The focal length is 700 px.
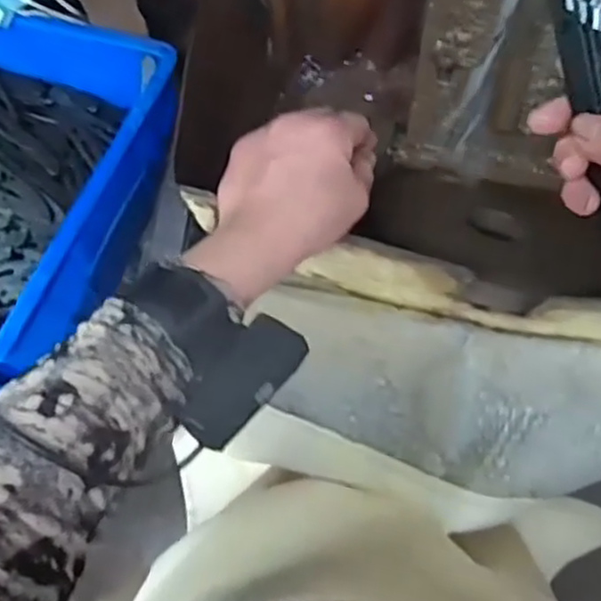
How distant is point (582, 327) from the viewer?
1.703ft

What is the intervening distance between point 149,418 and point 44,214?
1.244 ft

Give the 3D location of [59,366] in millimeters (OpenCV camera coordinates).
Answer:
(-109, 29, 333)

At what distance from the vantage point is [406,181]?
58.6cm

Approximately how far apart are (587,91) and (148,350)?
0.257 m

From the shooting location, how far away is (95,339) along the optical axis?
0.348 m

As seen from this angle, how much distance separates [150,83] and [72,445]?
0.383m

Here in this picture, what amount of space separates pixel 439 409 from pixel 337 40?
356 mm

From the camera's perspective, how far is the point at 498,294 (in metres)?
0.483

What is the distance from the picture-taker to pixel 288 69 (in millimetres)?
671

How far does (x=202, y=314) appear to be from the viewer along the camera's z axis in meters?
0.364

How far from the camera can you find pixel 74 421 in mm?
319

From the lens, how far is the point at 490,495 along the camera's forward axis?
562 mm

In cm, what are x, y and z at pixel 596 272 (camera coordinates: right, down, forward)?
(21.4, -2.1, 48.8)

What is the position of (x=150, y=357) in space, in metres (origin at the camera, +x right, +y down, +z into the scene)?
(-0.071, 0.027, 0.349)

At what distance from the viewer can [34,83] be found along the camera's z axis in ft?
2.288
